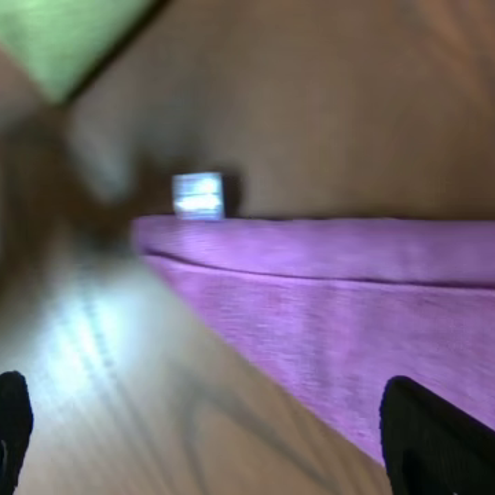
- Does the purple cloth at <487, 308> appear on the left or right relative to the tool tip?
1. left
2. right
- 2.
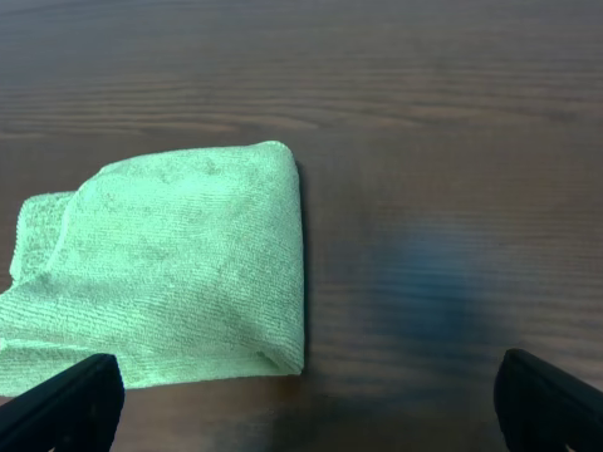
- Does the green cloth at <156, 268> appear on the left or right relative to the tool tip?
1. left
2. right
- 1.
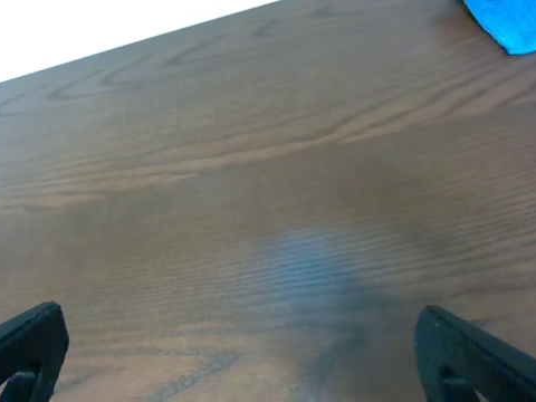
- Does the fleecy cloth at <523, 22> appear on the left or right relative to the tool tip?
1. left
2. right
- 2.
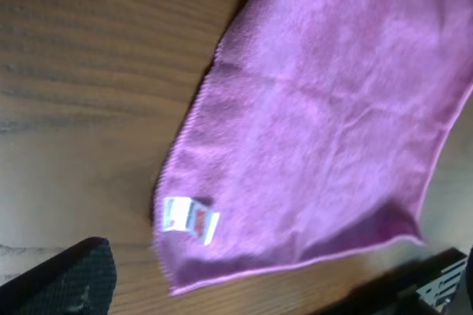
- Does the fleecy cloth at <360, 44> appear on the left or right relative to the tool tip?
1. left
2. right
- 2.
